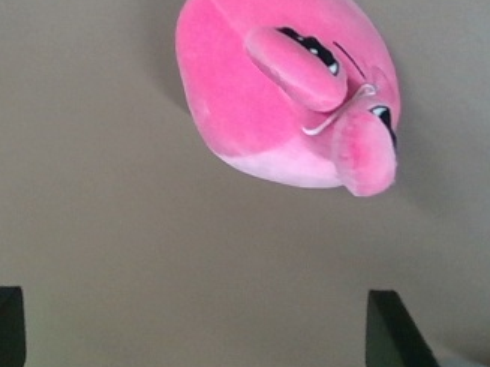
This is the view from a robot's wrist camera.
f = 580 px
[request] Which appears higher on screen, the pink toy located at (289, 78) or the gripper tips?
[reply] The pink toy located at (289, 78) is higher in the picture.
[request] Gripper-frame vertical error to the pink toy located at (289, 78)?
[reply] Move the gripper 6.4 cm up.
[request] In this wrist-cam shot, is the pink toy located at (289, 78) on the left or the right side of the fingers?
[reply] Right for the pink toy located at (289, 78).
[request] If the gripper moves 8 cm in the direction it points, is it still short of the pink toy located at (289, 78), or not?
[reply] yes
